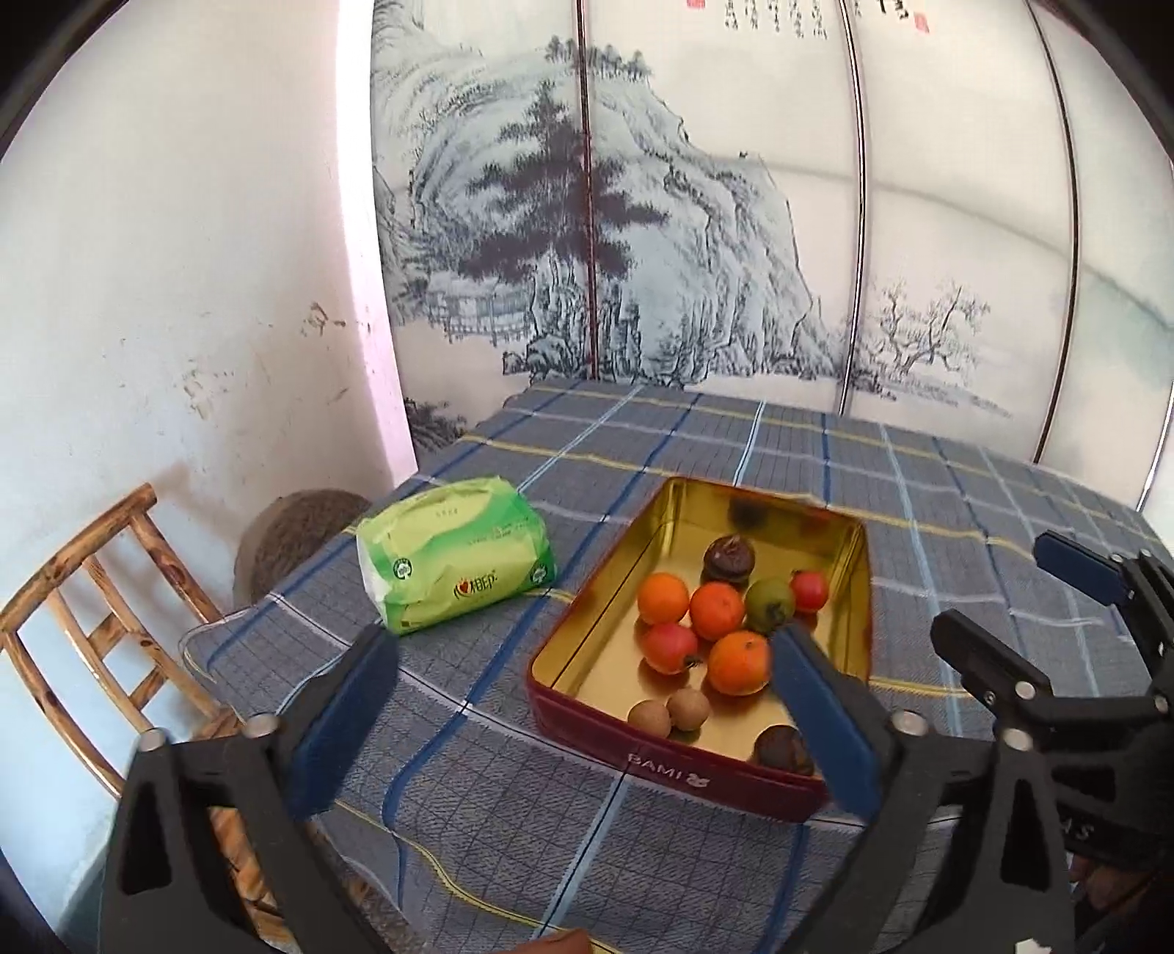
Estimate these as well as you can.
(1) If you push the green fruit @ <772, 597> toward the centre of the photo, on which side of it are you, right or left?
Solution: Right.
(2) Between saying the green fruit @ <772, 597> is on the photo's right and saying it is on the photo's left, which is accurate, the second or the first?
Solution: The first.
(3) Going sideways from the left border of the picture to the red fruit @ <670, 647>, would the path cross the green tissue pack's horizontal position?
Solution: Yes.
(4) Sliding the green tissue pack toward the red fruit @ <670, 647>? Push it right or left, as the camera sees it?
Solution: Right.
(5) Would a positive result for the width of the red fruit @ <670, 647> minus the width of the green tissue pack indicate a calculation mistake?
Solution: Yes.
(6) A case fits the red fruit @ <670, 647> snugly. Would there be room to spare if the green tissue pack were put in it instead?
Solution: No.
